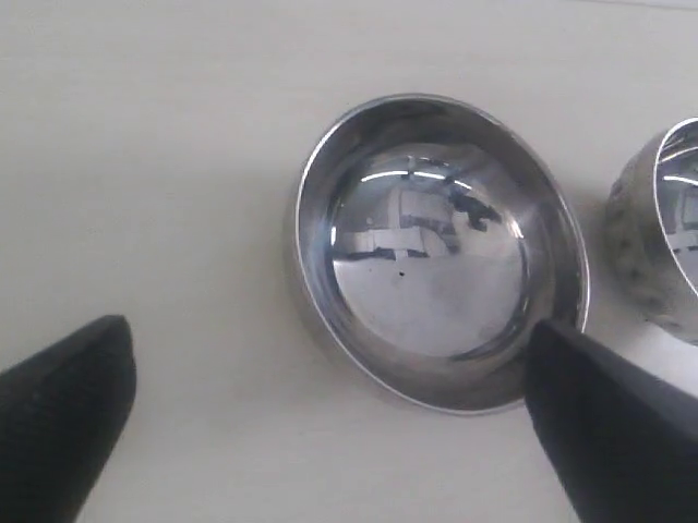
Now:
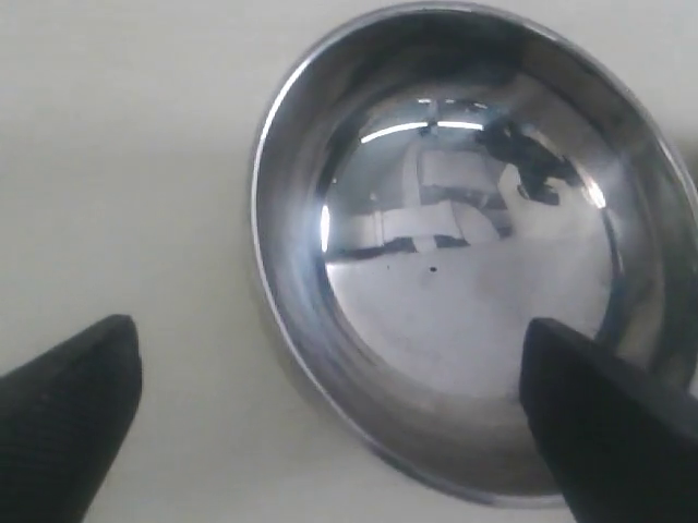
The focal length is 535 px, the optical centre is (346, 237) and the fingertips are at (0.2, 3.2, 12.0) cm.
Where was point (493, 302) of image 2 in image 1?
[443, 297]
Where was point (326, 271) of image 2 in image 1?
[333, 267]
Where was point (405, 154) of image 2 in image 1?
[390, 191]
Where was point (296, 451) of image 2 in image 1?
[305, 389]
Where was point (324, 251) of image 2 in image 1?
[333, 253]
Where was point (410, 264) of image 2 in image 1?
[386, 268]
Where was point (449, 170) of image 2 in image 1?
[419, 205]
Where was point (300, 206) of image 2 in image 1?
[318, 221]
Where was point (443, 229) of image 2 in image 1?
[413, 245]
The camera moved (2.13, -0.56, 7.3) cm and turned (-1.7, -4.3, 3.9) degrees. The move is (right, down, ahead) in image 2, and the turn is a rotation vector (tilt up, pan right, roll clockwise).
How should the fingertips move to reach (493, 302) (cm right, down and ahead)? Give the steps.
Same point in image 1: (443, 297)
Lens distortion: small
Without the rotation = (443, 297) rotated by (1.7, 4.3, -3.9) degrees = (488, 274)
Shift in y = 274 - 302 = -28 px
Pixels from centre = 274 - 237 = 37 px
Depth = (focal length · move down - pixels from centre · move ahead) / shift = (535 · (-0.56) - 37 · 7.3) / (-28) = (-299.6 - 270.1) / (-28) = -569.7 / (-28) = 20.3 cm
Right of the camera = (x - centre x) · depth / focal length = (493 - 346) · 20.3 / 535 = 5.6 cm
Down from the camera = (y - centre y) · depth / focal length = (302 - 237) · 20.3 / 535 = 2.5 cm
From the fingertips = (right, down, depth) - fingertips = (5.6, 2.5, 20.3) - (0.2, 3.2, 12.0) = (5.4, -0.7, 8.3) cm
Between the fingers? no
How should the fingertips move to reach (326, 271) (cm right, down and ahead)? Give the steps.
Same point in image 1: (333, 267)
Lens distortion: small
Without the rotation = (333, 267) rotated by (1.7, 4.3, -3.9) degrees = (375, 251)
Shift in x = 375 - 326 = 49 px
Pixels from centre = 375 - 346 = 29 px
Depth = (focal length · move right - pixels from centre · move ahead) / shift = (535 · 2.13 - 29 · 7.3) / 49 = (1139.55 - 211.7) / 49 = 927.85 / 49 = 18.9 cm
Right of the camera = (x - centre x) · depth / focal length = (326 - 346) · 18.9 / 535 = -0.7 cm
Down from the camera = (y - centre y) · depth / focal length = (271 - 237) · 18.9 / 535 = 1.2 cm
From the fingertips = (right, down, depth) - fingertips = (-0.7, 1.2, 18.9) - (0.2, 3.2, 12.0) = (-0.9, -2.0, 6.9) cm
Between the fingers? no
